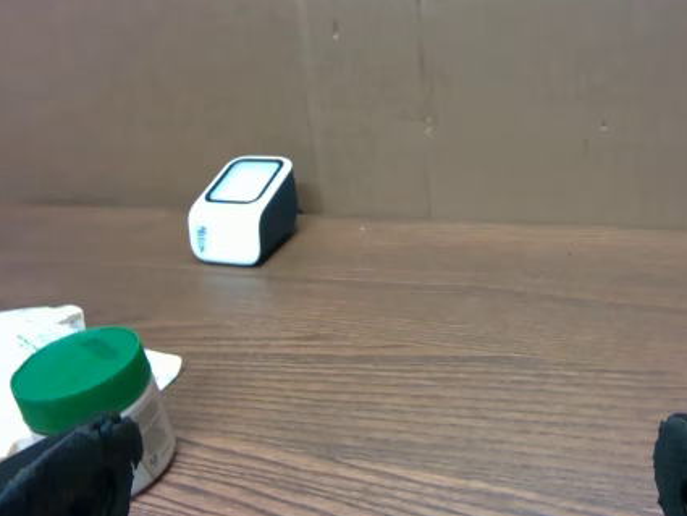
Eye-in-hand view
Going straight from the surface at (629, 203) to the surface at (585, 236) covers six centimetres.
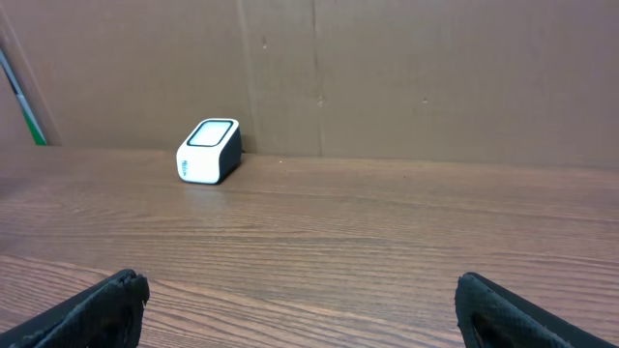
Going straight from the surface at (205, 178) to the surface at (76, 310) covers fifty-two centimetres.
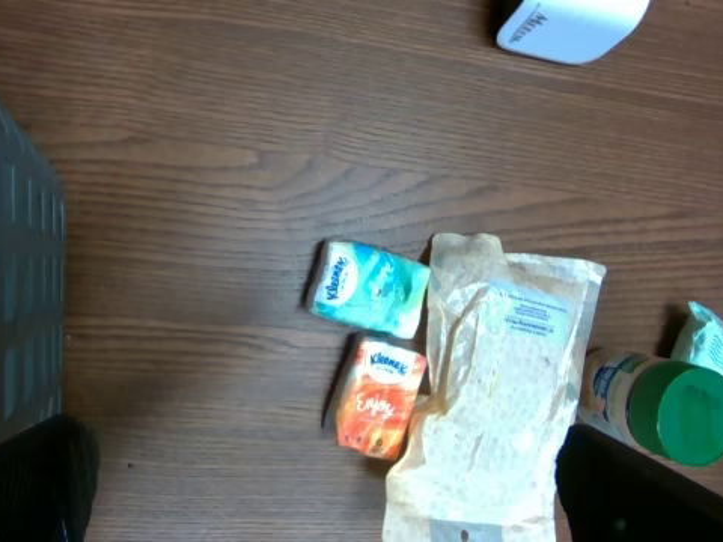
Going straight from the surface at (38, 347) to the surface at (702, 33) covers fifty-five centimetres.
